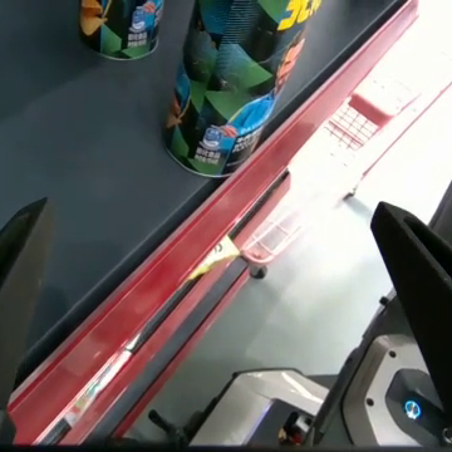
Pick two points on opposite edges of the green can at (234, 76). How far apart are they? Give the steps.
Actual size ≈ 5.9 cm
Opposite edges: (184, 55), (278, 95)
Size in the image = √((278 − 184)² + (95 − 55)²) = 102 px
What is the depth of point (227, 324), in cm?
121.3
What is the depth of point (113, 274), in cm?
23.5
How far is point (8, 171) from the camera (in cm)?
25.7
